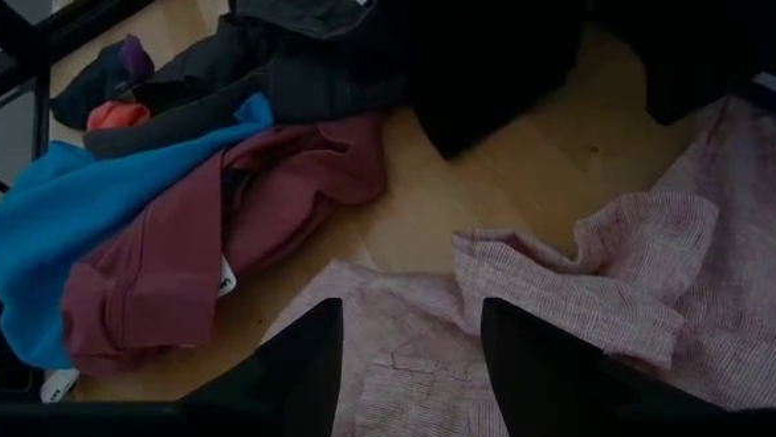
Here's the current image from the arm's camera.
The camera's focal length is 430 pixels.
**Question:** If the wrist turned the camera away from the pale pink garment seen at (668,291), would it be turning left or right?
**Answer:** left

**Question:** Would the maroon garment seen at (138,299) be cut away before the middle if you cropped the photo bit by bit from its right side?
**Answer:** no

